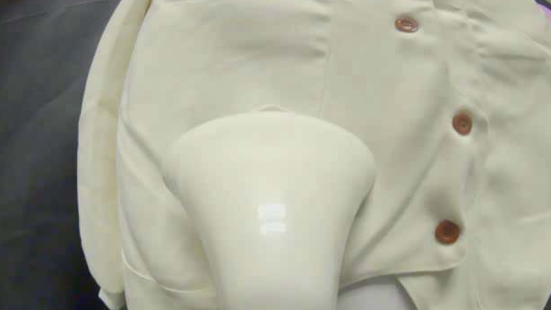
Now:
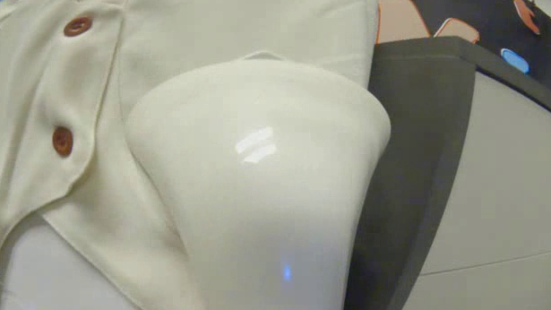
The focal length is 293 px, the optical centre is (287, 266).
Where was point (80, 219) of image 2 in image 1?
[433, 285]
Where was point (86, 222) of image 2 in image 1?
[436, 288]
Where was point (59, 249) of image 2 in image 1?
[400, 301]
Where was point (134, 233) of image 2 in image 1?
[460, 300]
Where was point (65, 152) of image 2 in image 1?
[448, 240]
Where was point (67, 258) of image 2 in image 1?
[403, 308]
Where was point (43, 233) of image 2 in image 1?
[393, 287]
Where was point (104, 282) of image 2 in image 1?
out of view
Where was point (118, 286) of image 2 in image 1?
out of view
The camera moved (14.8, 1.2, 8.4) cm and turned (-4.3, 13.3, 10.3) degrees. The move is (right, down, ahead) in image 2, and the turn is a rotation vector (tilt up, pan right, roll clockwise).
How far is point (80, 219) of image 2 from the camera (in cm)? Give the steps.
Same point in image 1: (433, 285)
Lens distortion: too large to triangulate
Depth ≈ 11.0 cm
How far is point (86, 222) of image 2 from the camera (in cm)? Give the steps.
Same point in image 1: (436, 288)
Lens distortion: too large to triangulate
Depth ≈ 11.2 cm
